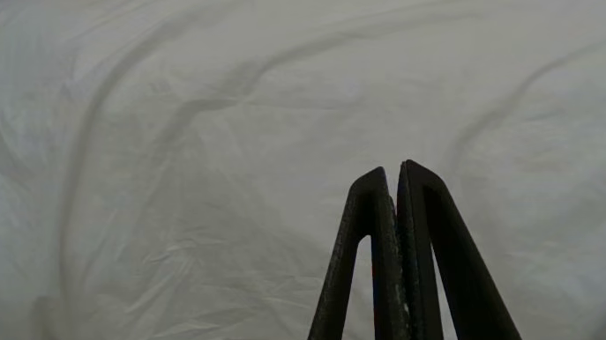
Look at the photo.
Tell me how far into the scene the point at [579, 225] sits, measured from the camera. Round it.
Around 46 centimetres.

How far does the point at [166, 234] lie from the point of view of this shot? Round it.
57 centimetres from the camera.

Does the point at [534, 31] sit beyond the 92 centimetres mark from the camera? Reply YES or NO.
NO

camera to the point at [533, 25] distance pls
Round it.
It's 51 centimetres away.

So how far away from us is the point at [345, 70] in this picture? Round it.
It's about 52 centimetres away.

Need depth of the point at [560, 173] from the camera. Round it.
47 centimetres, roughly.

